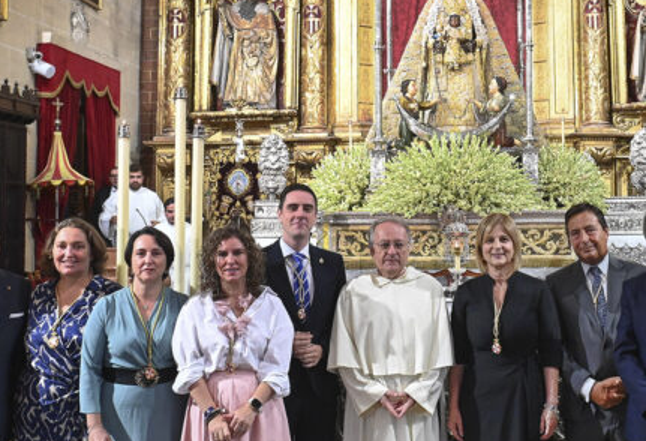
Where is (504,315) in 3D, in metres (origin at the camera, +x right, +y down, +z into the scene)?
(0.72, 0.38, 3.26)

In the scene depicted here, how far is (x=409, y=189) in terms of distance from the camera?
5235 mm

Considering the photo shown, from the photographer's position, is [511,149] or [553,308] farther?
[511,149]

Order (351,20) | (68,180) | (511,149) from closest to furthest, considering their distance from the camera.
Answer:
(511,149) < (68,180) < (351,20)

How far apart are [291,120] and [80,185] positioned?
2934 mm

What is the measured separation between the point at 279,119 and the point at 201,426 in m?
8.57

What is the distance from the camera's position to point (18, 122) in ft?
29.1

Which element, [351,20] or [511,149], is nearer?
[511,149]

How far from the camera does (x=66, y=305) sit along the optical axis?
3.31 meters

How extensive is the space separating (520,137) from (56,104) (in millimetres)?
5503

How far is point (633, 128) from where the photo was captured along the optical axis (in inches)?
420

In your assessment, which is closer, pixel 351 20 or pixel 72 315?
pixel 72 315

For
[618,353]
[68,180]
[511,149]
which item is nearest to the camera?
[618,353]

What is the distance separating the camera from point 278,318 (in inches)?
124

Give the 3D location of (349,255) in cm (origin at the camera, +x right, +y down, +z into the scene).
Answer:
(19, 24, 566)

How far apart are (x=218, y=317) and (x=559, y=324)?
1.35 meters

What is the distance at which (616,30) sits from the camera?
1084 cm

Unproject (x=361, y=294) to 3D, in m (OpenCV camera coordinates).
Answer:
(0.16, 0.30, 3.42)

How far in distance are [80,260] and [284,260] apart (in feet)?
2.70

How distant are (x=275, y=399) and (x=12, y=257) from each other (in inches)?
247

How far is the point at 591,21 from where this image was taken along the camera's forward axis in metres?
10.7

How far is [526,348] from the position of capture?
325cm

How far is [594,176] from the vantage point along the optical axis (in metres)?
6.15
